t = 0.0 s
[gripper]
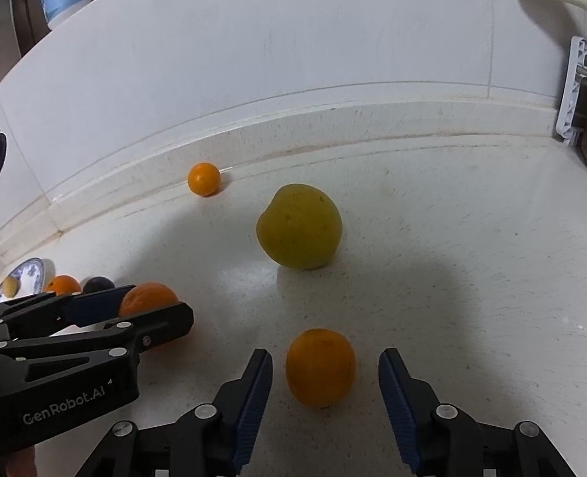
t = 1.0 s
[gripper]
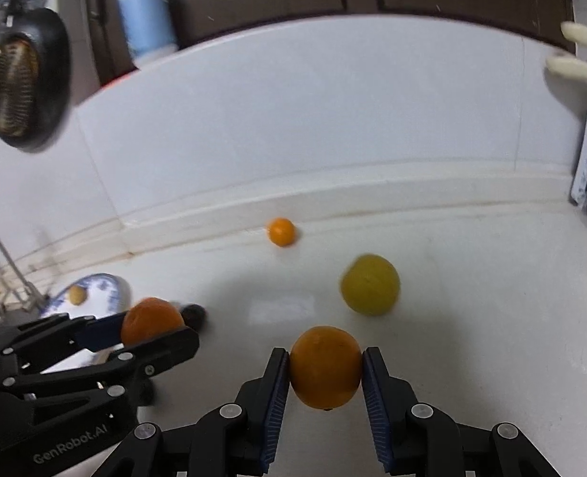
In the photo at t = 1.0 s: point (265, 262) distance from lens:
12.8 in.
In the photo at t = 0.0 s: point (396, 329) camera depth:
5.5 in.
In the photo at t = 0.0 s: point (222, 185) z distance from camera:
11.2 in.
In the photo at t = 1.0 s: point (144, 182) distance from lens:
14.2 in.
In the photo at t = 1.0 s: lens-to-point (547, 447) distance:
3.9 in.
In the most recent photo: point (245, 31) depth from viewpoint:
10.2 in.
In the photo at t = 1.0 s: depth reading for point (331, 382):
3.8 in.
